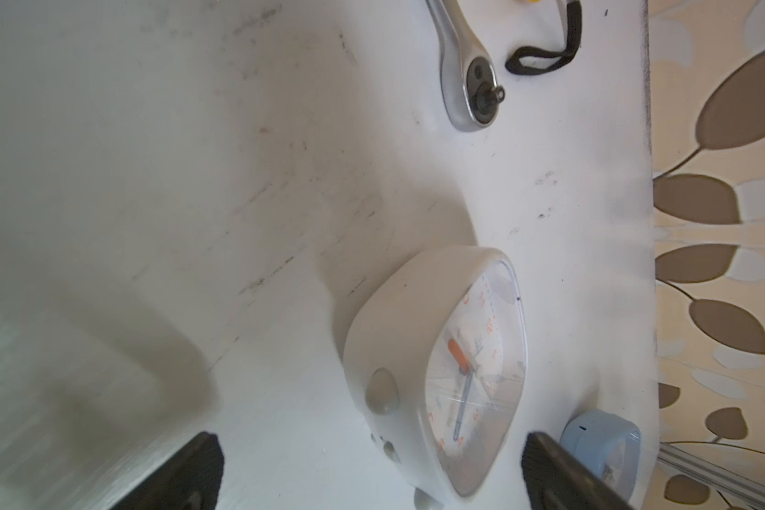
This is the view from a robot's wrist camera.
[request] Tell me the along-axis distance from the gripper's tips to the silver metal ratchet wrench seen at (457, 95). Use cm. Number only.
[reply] 10.4
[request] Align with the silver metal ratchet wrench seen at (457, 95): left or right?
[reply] right
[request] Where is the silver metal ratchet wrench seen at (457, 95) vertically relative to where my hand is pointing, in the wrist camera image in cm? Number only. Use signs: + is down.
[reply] -9.3
